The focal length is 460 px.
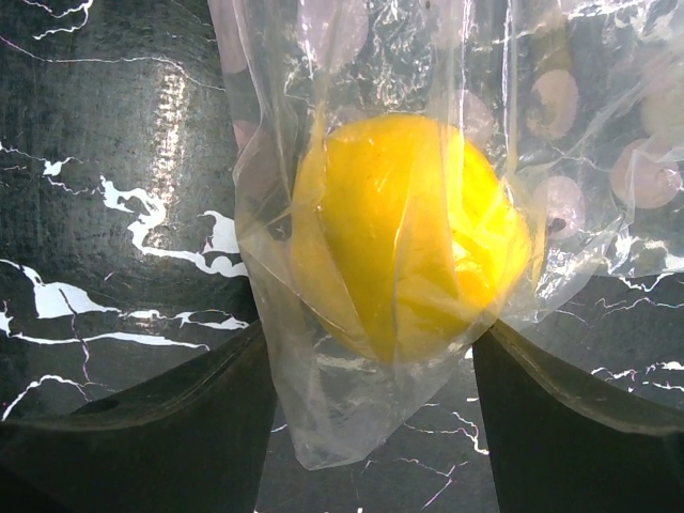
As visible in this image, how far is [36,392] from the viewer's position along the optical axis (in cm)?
17.7

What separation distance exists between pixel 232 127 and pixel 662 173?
178 mm

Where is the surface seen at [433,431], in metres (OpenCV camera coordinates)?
(0.041, 0.077, 0.201)

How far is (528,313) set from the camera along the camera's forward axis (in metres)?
0.194

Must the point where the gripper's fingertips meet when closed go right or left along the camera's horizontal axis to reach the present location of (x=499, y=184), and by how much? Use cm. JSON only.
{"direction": "right", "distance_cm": 3.3}

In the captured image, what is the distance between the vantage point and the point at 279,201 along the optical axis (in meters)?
0.167

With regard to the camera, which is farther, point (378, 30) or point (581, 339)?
point (581, 339)

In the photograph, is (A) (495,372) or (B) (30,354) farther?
(B) (30,354)

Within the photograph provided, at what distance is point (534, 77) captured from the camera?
0.174 metres

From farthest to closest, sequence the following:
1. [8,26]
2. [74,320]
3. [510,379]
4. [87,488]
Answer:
[74,320], [8,26], [510,379], [87,488]

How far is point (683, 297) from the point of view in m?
0.203

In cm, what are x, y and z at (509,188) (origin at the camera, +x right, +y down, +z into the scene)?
(6.7, -2.7, 18.1)

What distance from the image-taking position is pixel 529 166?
0.593 feet

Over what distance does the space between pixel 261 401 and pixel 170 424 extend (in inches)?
2.06

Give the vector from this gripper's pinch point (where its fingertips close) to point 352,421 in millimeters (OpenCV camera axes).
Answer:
(-7, 46, 39)

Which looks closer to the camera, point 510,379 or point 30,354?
point 510,379

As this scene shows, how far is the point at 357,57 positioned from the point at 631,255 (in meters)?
0.145

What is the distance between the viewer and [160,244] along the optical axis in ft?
0.561

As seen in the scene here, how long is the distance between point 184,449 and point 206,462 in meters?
0.011

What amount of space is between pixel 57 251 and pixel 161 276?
3.5cm

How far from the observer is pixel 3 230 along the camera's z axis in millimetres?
165

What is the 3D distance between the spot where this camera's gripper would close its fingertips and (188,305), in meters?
0.074

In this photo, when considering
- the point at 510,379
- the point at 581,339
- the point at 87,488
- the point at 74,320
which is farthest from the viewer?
the point at 581,339

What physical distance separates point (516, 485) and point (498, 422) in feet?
0.058

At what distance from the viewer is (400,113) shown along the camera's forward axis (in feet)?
0.552

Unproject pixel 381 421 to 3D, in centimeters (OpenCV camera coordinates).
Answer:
(1.6, 6.8, 18.9)

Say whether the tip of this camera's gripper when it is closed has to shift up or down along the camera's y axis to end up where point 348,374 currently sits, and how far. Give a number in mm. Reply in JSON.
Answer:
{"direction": "down", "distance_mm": 24}
